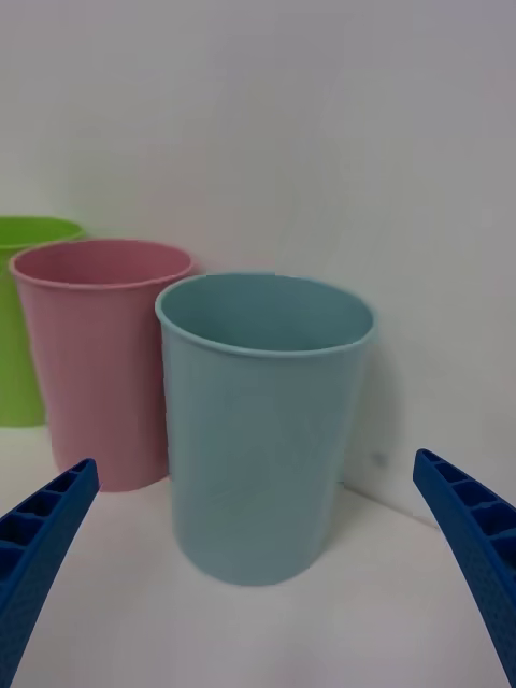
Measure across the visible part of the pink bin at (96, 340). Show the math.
Physical size ≈ 24.5 cm
Edge pixels: (102, 240), (102, 483)
Size in pixels = 483 − 240 = 243 px
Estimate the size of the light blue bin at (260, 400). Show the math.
Physical size ≈ 25.6 cm
Edge pixels: (261, 274), (287, 577)
Size in pixels = √((287 − 261)² + (577 − 274)²) = 304 px
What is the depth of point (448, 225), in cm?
31.5
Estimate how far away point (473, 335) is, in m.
0.33
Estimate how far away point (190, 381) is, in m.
0.27
